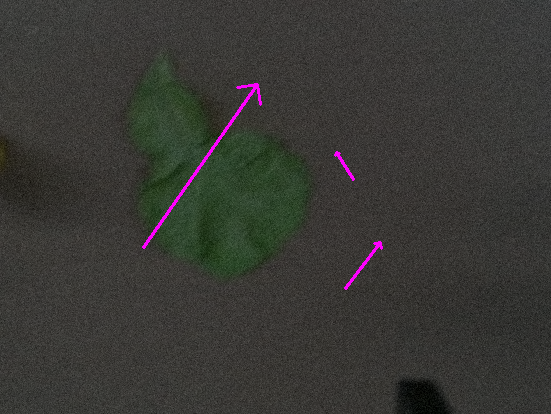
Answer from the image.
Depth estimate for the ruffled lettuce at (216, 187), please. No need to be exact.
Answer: around 0.55 metres
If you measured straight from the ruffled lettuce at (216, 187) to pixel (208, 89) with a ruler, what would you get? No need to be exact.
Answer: around 0.07 metres
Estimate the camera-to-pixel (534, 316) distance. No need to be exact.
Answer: around 0.59 metres
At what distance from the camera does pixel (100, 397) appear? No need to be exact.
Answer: around 0.60 metres
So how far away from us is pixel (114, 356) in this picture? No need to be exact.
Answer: around 0.60 metres
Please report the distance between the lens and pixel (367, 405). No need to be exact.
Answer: around 0.61 metres
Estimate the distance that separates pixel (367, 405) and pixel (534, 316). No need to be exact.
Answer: around 0.14 metres
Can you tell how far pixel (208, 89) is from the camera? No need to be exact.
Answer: around 0.54 metres
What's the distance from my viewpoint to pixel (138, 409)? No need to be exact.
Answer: around 0.61 metres
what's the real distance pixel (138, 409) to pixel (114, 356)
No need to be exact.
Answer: around 0.05 metres
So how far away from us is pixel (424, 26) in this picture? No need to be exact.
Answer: around 0.54 metres
